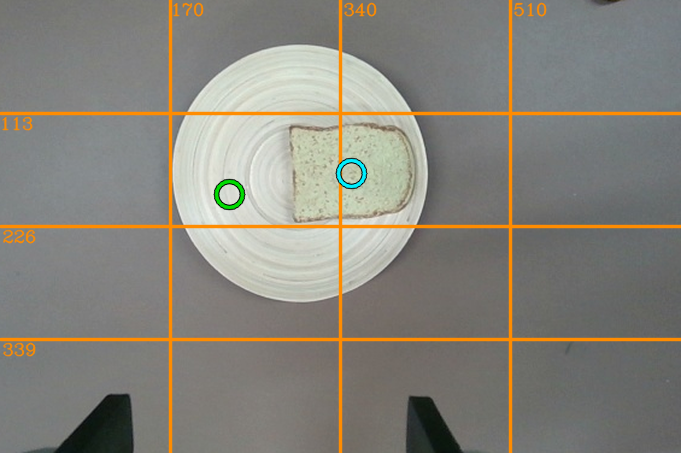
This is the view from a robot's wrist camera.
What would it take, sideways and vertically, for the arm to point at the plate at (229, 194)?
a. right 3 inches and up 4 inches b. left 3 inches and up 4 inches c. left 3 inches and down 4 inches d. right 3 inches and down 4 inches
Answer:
b
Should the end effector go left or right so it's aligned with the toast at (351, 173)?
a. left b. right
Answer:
b
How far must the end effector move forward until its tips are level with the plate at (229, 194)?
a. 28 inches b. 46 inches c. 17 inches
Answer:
c
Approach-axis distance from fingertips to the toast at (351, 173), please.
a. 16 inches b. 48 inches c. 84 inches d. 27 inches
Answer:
a
